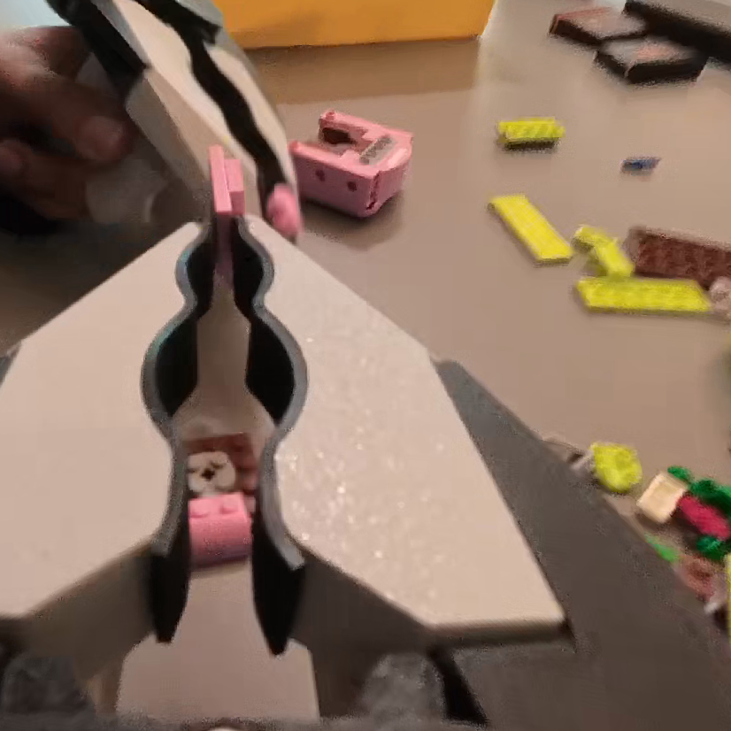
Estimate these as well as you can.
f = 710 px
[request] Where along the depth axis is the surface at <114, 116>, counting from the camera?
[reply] 21.8 cm
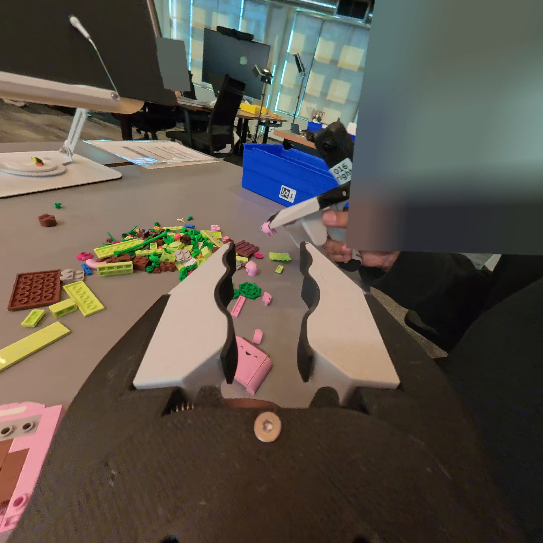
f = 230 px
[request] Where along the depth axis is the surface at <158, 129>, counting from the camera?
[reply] 249.3 cm
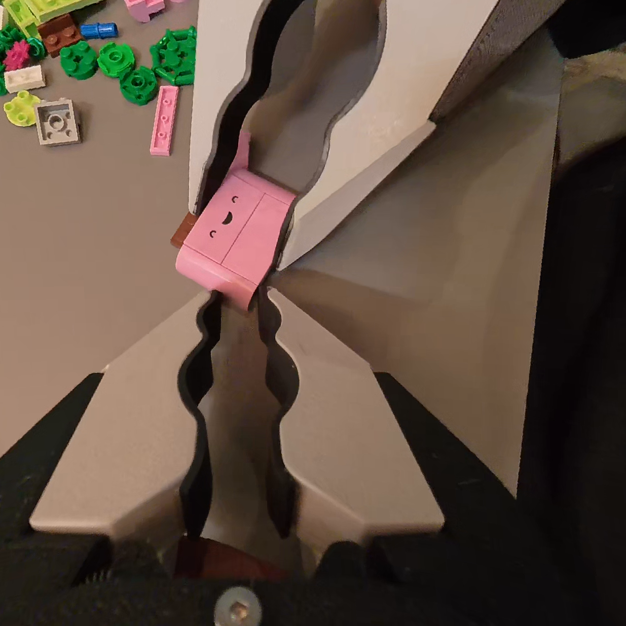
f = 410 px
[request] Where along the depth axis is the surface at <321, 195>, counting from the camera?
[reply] 12.9 cm
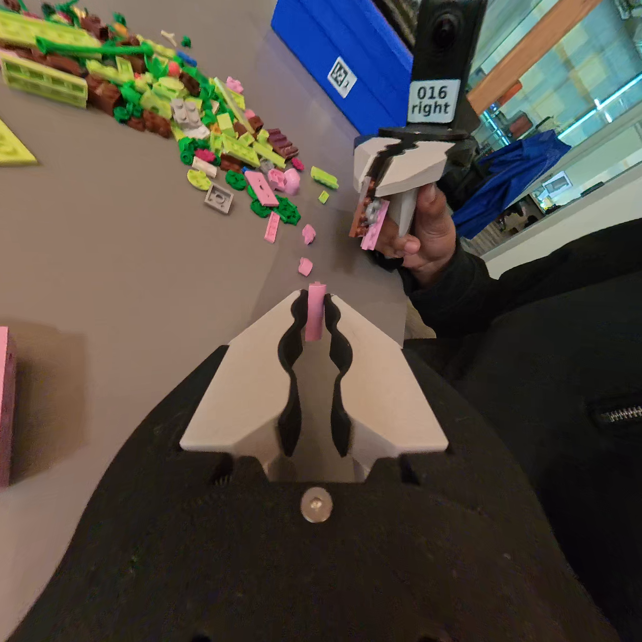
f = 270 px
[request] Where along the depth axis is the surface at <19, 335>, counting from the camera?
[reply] 10.2 cm
